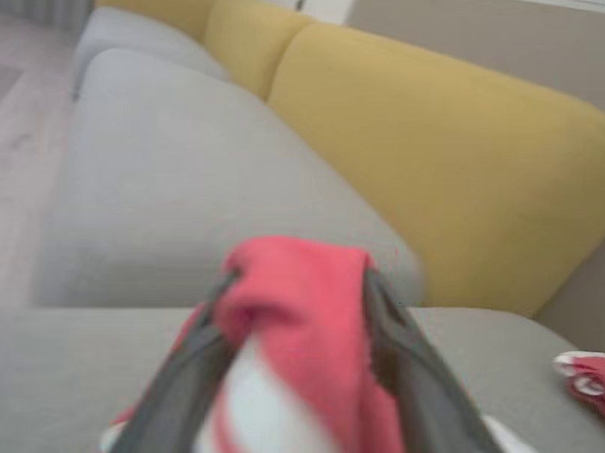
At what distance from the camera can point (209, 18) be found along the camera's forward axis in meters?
2.267

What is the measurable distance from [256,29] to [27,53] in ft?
4.207

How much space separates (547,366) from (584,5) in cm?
118.1

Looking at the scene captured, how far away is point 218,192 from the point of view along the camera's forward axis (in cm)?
50.3

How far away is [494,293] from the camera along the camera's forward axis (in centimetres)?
65.0

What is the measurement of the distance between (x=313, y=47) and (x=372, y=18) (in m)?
0.439

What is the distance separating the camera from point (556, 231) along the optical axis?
600 millimetres

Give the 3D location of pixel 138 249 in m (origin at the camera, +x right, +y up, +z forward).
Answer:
(-0.174, -0.024, 0.385)

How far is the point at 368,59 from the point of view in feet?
3.215

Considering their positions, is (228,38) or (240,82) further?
(228,38)

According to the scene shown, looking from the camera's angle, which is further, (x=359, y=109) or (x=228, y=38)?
(x=228, y=38)

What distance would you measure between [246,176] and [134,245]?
0.759 ft

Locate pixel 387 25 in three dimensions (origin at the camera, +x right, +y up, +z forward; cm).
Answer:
(32.0, 75.5, 141.3)

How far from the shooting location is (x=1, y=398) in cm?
16.8

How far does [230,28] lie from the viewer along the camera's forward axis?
1.887 meters

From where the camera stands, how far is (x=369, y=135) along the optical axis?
897mm

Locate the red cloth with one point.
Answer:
(300, 302)

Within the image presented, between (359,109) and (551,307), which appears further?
(359,109)
